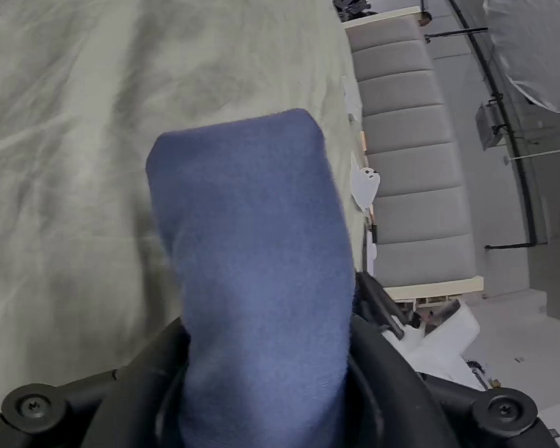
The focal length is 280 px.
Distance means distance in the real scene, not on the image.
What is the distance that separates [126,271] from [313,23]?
560 millimetres

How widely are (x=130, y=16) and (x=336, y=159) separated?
43.8 cm

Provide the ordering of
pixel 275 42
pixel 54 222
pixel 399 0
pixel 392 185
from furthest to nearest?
1. pixel 399 0
2. pixel 392 185
3. pixel 275 42
4. pixel 54 222

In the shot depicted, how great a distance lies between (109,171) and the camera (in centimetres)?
9.1

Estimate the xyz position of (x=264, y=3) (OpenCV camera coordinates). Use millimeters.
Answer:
(-15, -228, 236)

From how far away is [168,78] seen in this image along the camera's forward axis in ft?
0.385

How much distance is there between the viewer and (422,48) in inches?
36.24

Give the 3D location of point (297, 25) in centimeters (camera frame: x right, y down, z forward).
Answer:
(2.8, -28.8, 34.9)

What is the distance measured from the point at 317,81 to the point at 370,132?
0.635m

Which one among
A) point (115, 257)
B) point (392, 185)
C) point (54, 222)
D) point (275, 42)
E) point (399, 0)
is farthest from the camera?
point (399, 0)

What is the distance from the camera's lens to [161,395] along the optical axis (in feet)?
0.195

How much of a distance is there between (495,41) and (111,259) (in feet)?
5.577

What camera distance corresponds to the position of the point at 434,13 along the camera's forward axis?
6399 millimetres

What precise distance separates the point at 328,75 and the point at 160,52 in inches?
19.07

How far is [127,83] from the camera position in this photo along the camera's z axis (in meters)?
0.095

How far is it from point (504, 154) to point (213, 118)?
25.002ft

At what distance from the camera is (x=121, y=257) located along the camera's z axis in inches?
3.80

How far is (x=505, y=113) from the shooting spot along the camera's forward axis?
4.833 metres

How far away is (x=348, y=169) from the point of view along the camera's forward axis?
24.15 inches

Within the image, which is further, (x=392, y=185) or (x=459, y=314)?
(x=392, y=185)

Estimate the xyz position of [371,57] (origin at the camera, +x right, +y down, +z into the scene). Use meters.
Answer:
(0.389, -0.675, 1.004)

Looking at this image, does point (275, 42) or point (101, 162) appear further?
point (275, 42)

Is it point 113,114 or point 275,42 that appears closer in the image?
point 113,114
